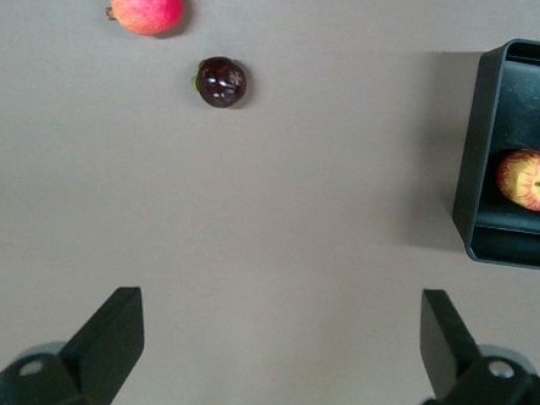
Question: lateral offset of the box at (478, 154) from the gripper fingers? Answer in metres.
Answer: Right: 0.197 metres

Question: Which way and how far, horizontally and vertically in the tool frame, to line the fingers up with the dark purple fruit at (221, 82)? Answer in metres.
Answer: Left: 0.094 metres, up: 0.089 metres

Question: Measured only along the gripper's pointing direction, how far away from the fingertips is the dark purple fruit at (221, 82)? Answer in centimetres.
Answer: Approximately 39.2 centimetres

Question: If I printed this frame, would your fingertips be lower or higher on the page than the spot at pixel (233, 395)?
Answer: Higher

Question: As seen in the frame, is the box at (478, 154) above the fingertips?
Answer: Yes

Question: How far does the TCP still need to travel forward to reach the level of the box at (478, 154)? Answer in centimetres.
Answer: Approximately 36.7 centimetres

